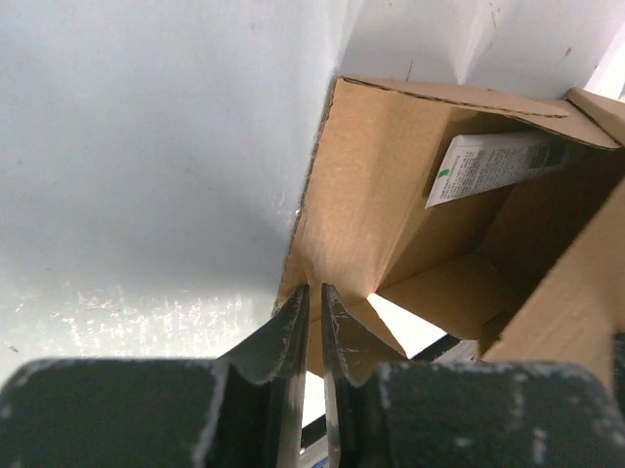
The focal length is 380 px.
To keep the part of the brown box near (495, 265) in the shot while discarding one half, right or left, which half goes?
Left.

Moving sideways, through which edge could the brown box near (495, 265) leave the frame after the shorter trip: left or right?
Right.

